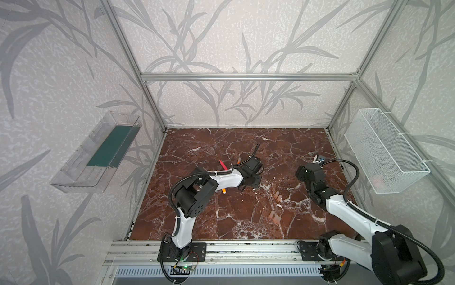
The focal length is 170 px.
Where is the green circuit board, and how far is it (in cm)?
(178, 267), 72.0 cm
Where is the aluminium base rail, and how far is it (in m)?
(200, 258), 0.732 m
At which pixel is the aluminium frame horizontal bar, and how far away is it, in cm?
(144, 77), 95.4 cm
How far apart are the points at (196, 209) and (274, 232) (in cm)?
46.7
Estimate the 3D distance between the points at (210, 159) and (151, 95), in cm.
52.4
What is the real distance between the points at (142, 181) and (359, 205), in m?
1.199
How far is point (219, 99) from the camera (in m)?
1.108
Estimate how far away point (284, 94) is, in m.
1.088
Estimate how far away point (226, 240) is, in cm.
79.0
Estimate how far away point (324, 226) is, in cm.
82.4
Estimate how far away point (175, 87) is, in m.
1.033
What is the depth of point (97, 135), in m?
0.701
